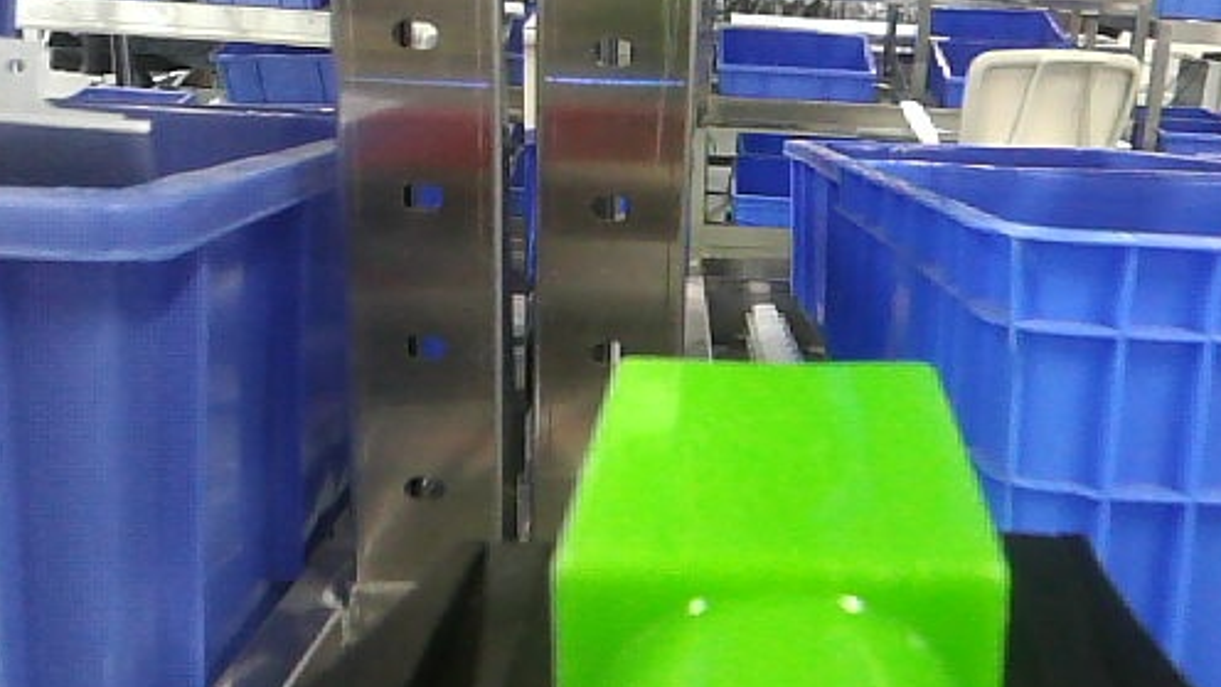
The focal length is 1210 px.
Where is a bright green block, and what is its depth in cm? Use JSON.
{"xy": [781, 577], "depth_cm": 8.6}
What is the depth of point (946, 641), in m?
0.086
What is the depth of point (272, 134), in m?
0.691
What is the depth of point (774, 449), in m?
0.099
